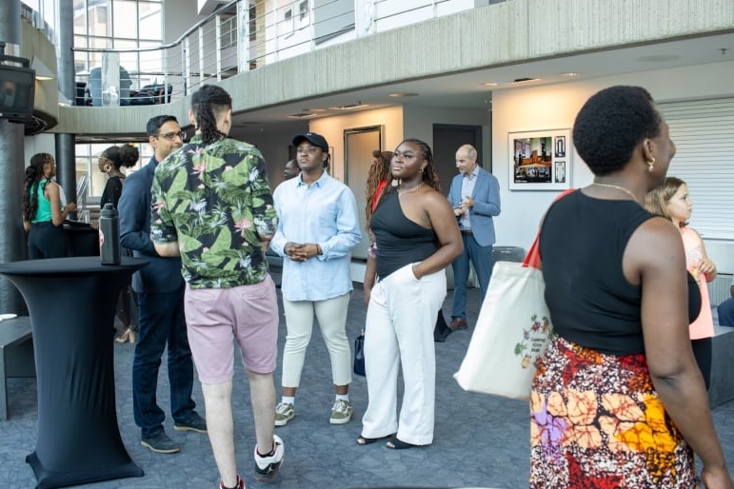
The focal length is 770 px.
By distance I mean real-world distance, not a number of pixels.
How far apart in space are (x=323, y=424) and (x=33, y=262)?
2.02 m

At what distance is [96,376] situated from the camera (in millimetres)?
4057

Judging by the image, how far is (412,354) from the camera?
175 inches

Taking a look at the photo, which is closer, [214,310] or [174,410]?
[214,310]

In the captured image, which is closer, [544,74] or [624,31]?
[624,31]

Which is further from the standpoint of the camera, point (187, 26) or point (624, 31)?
point (187, 26)

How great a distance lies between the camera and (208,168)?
344 cm

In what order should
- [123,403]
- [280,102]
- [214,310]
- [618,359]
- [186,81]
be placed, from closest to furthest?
[618,359] < [214,310] < [123,403] < [280,102] < [186,81]

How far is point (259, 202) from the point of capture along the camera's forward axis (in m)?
3.50

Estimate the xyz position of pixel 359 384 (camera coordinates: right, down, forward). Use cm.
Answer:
(-6, 108, 598)

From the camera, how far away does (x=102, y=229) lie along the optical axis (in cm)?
407

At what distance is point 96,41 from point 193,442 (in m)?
30.1

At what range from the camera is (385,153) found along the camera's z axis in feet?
24.4

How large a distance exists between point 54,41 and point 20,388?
56.7 ft

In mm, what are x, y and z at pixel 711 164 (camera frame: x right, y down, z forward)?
(3762, -878, 8446)

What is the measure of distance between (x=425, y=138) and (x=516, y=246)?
295cm

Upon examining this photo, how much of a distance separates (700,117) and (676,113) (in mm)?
273

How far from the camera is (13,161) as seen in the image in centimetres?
691

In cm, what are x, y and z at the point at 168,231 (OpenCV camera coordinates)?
(-92, -6, 362)

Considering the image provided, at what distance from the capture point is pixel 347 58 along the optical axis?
32.7ft

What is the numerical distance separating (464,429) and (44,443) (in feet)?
8.04

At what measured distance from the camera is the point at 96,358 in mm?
4038

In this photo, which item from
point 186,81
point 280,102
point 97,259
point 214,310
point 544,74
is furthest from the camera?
point 186,81
